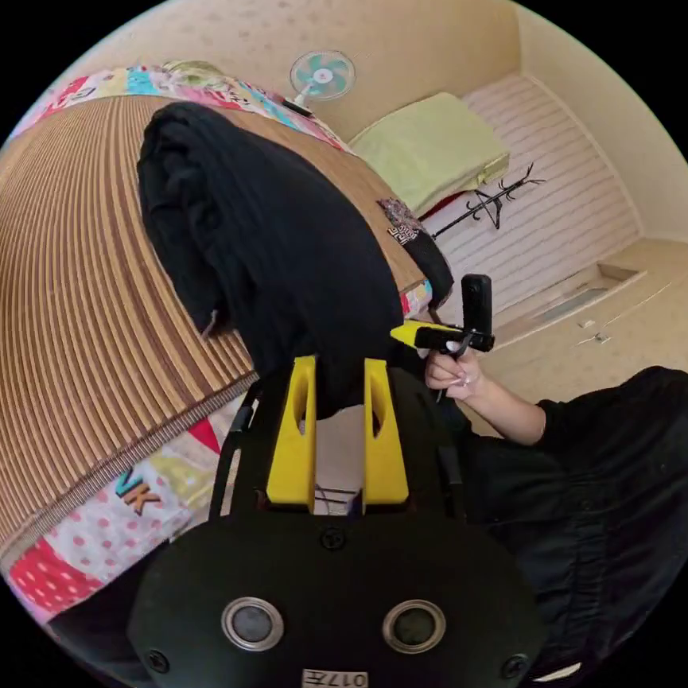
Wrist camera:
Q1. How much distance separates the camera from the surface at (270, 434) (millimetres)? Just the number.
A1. 76

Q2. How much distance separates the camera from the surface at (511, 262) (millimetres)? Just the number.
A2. 1885

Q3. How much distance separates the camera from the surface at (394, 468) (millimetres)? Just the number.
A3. 66

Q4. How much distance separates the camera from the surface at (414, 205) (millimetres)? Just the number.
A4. 1709

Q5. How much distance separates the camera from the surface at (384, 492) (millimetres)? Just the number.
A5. 58

